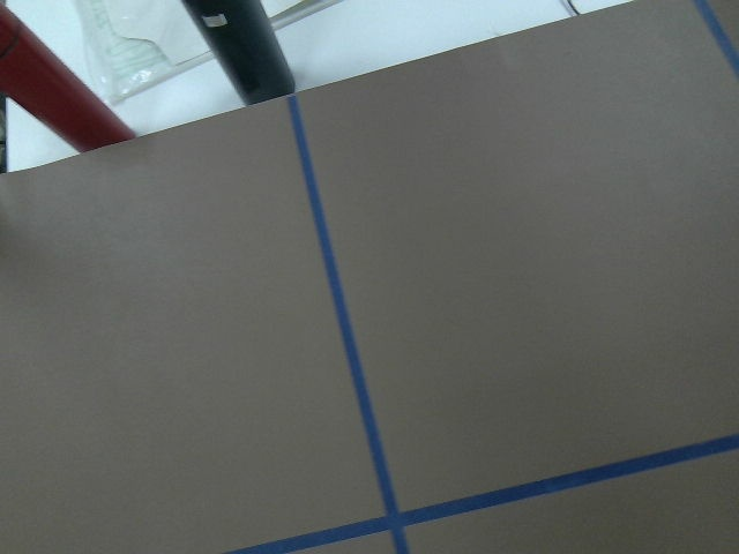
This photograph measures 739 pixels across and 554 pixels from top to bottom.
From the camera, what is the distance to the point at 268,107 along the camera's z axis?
0.52m

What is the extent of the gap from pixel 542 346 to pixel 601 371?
46mm

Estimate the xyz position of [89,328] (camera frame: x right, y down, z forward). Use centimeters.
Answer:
(-24.9, 4.3, 47.6)

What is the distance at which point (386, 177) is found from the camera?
48.2 cm

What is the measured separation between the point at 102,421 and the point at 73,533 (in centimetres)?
8.8

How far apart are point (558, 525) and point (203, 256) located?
35.9 centimetres

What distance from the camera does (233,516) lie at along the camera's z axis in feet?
1.36

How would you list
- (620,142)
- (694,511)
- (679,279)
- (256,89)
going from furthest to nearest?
(256,89) > (620,142) > (679,279) > (694,511)

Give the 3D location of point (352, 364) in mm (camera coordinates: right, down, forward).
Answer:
(-14, 68, 437)

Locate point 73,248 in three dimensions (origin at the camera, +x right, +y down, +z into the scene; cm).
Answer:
(-27.8, -3.0, 50.2)

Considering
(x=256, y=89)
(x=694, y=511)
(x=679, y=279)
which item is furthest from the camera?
(x=256, y=89)

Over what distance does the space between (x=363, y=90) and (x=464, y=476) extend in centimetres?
35.5

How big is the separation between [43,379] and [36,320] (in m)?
0.06

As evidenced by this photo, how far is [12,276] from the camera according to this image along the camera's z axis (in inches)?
19.76

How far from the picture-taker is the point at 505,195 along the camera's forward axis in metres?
0.46

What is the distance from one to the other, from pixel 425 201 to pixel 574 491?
25.6 centimetres

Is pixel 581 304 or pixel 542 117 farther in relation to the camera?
pixel 542 117

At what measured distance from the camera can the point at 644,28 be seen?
49.5 cm

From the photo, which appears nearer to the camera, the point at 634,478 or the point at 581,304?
the point at 634,478

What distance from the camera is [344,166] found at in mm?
491

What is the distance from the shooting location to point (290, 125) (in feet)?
1.68

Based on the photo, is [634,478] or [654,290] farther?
[654,290]

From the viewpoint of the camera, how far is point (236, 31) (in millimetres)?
503
